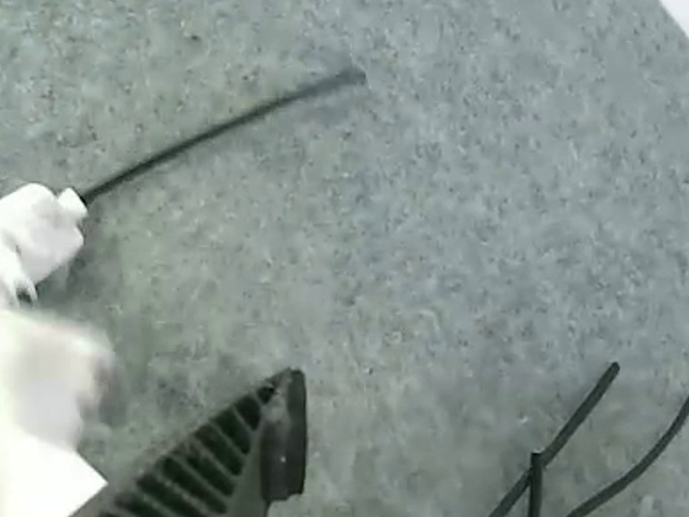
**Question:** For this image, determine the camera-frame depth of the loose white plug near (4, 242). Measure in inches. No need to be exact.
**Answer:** roughly 12 inches

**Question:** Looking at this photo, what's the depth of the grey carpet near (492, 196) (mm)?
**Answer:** roughly 385 millimetres

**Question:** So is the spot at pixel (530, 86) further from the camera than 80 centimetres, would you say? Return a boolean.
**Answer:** false

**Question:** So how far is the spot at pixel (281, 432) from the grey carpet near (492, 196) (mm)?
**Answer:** roughly 284 millimetres

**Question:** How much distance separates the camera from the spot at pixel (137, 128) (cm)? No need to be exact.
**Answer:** roughly 34 centimetres

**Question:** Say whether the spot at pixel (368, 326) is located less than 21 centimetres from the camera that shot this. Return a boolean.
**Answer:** false

